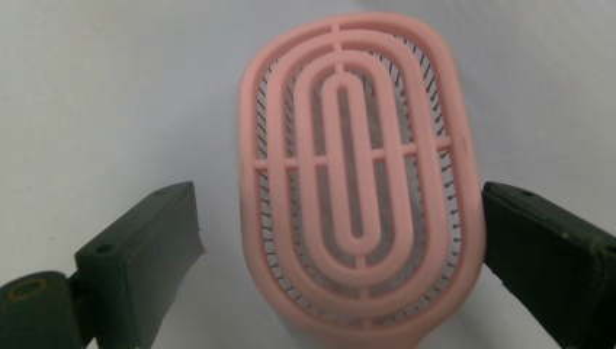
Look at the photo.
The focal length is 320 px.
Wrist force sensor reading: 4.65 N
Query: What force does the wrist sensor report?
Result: 4.65 N
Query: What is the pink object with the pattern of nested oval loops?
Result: A pink brush
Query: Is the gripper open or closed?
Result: The gripper is open.
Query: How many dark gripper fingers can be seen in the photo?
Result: There are two dark gripper fingers in view.
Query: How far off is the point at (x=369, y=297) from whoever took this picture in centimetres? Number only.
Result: 9.7
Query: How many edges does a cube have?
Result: A cube has twelve edges.
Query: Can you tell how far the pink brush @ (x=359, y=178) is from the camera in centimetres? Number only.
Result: 10.1
